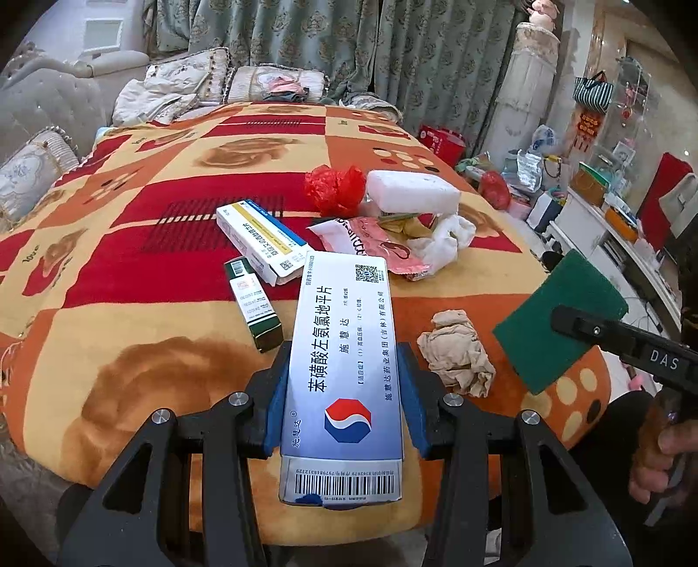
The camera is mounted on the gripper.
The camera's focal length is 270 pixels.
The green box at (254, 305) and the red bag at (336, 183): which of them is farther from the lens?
the red bag

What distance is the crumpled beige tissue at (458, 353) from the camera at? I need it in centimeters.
roughly 16.3 centimetres

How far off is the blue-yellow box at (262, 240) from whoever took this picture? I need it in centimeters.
roughly 23.0 centimetres

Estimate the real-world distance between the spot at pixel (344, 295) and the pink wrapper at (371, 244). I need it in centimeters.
roughly 9.5 centimetres

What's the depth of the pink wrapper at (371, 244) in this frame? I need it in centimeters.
roughly 21.6 centimetres

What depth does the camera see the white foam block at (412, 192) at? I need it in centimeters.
roughly 24.2 centimetres

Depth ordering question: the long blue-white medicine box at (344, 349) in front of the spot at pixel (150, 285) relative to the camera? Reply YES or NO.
YES

